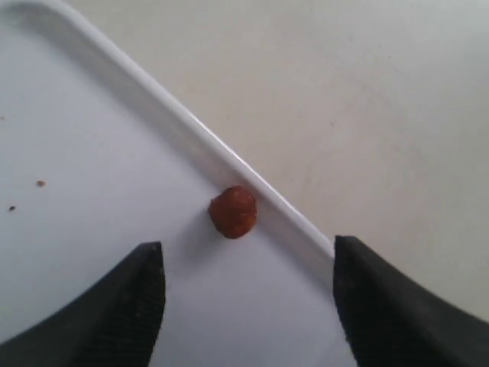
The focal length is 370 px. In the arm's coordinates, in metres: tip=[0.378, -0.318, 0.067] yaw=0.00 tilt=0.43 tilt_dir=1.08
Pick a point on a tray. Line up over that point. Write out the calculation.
Tray: pixel (131, 167)
Where the gripper would land: (217, 232)
Offset right in the image ≈ -0.042 m
Offset up in the image ≈ 0.032 m
Image right, in the arm's axes = (cos(yaw), sin(yaw)) = (cos(0.00), sin(0.00)) = (1.000, 0.000)
Image up, in the arm's axes = (-sin(yaw), cos(yaw)) = (0.000, 1.000)
Move = offset right · image right + offset up · image up = -0.042 · (1.000, 0.000) + 0.032 · (0.000, 1.000) = (-0.042, 0.032) m
Goal = tip + move = (0.378, -0.318) + (-0.042, 0.032) = (0.336, -0.286) m
Length of the move = √((-0.042)² + 0.032²) = 0.053 m
Already lined up (within 0.02 m)? 0.053 ≥ 0.02, so no
